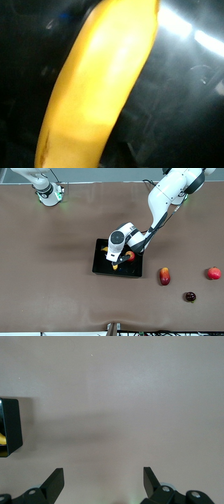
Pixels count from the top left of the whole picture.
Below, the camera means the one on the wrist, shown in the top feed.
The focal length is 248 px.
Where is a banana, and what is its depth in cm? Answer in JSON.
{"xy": [93, 103], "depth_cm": 11.2}
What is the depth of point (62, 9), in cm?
14.4
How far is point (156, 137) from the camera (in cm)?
16.4
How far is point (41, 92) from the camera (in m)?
0.157
